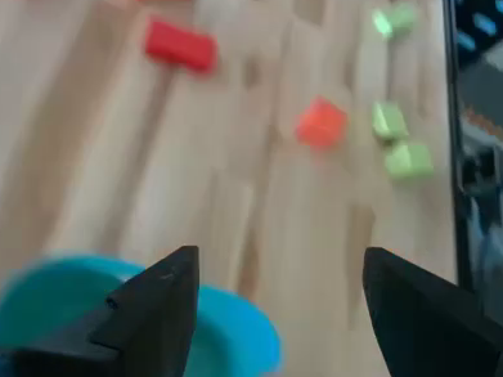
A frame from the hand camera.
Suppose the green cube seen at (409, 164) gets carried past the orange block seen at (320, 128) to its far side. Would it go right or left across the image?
left
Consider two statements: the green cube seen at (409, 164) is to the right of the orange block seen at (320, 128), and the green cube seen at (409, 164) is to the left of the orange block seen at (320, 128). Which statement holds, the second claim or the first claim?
the first claim
